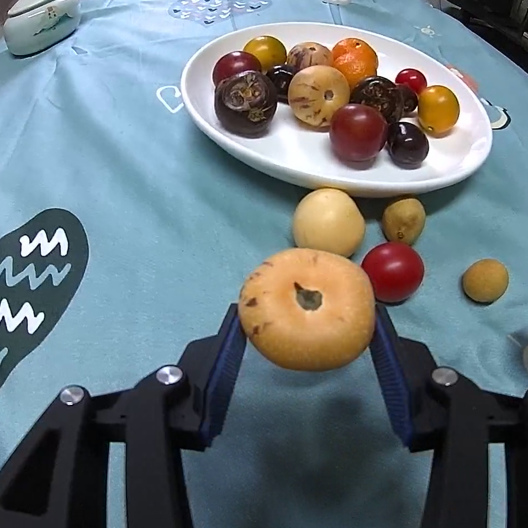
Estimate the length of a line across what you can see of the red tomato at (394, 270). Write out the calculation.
Actual size ≈ 3.1 cm
Opposite edges: (382, 243), (408, 298)
Size in the image = √((408 - 382)² + (298 - 243)²) = 61 px
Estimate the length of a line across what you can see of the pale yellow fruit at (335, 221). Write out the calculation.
Actual size ≈ 3.8 cm
Opposite edges: (294, 213), (366, 228)
Size in the image = √((366 - 294)² + (228 - 213)²) = 74 px
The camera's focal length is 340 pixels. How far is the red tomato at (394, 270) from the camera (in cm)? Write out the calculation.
Distance = focal length · actual size / size in the image = 340 · 3.1 / 61 = 17.3 cm
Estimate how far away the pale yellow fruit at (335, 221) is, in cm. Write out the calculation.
Distance = focal length · actual size / size in the image = 340 · 3.8 / 74 = 17.5 cm
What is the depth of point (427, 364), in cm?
8.4
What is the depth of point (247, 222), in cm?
19.5
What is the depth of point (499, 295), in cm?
16.9
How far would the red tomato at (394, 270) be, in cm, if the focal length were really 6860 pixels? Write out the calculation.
Distance = focal length · actual size / size in the image = 6860 · 3.1 / 61 = 348.6 cm
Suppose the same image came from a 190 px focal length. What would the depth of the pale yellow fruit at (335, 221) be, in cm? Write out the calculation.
Distance = focal length · actual size / size in the image = 190 · 3.8 / 74 = 9.8 cm
